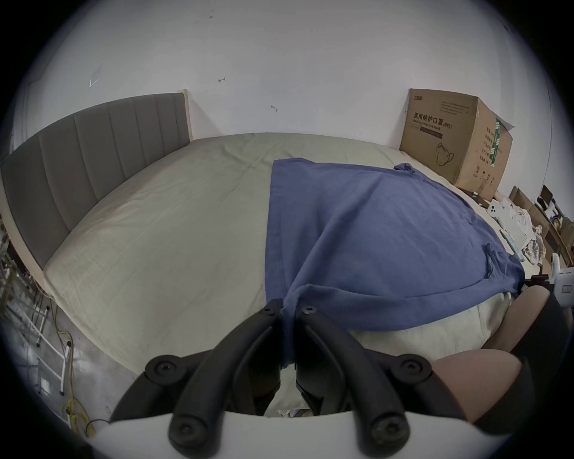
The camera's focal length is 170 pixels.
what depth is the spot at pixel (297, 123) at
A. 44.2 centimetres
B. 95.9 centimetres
B
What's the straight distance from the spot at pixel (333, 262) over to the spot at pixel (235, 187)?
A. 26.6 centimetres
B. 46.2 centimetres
A
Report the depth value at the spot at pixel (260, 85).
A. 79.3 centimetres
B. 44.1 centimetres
A
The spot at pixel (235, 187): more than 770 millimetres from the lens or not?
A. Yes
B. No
B
